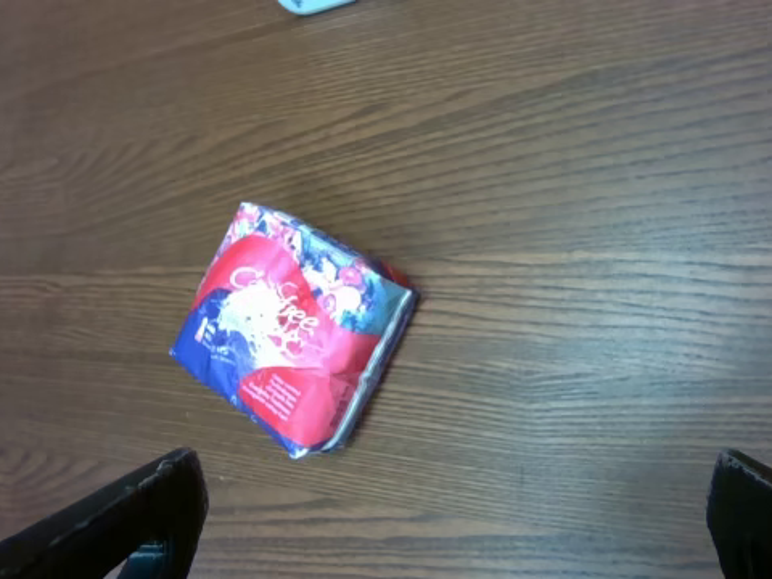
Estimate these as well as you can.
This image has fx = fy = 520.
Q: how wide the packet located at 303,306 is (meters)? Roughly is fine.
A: 0.13 meters
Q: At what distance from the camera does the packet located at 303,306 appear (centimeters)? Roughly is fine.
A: 31 centimeters
